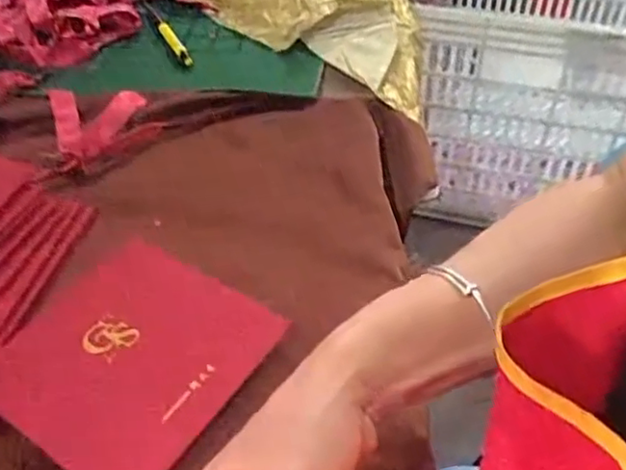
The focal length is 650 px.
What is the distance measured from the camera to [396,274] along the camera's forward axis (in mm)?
461

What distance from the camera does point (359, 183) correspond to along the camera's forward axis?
516mm

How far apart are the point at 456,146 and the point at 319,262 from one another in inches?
28.35

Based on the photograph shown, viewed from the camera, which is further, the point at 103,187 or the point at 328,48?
the point at 328,48

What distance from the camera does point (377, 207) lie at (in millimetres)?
501

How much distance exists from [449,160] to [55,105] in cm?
76.0

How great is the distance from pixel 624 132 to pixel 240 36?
0.65m

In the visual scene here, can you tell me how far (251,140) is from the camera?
21.23 inches

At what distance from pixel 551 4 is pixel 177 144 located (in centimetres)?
113.1

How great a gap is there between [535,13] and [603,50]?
55.1cm

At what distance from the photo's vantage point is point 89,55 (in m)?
0.61

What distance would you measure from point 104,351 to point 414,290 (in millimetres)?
197

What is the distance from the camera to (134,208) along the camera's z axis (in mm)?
473

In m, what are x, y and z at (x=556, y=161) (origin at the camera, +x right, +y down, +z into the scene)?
(0.416, -0.126, 1.110)

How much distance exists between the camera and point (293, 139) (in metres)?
0.54

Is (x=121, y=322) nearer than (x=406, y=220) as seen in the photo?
Yes

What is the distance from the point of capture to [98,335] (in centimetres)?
39.0

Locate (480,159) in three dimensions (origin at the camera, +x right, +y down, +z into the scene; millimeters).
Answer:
(295, -134, 1145)

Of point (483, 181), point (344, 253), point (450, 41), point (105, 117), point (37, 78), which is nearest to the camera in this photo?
point (344, 253)

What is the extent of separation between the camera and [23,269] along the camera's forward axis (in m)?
0.42

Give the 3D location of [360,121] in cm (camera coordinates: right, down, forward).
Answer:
(4.1, -9.8, 56.1)

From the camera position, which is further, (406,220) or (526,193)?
(526,193)

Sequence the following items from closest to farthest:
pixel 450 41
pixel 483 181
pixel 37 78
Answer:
1. pixel 37 78
2. pixel 450 41
3. pixel 483 181
